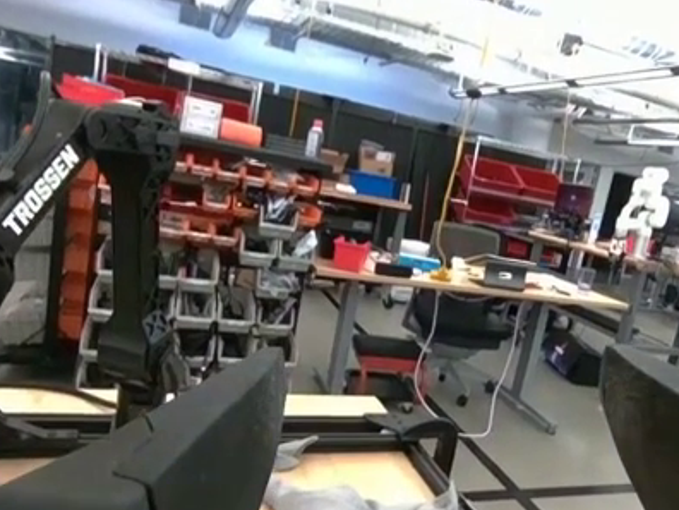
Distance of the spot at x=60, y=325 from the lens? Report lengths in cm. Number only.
247.4

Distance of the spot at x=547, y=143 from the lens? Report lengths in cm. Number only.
523.0

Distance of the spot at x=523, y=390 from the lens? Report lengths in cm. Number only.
319.4

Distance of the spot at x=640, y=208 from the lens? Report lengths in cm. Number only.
335.4

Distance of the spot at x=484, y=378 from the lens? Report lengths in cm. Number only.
345.0

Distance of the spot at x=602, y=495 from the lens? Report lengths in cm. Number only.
235.3

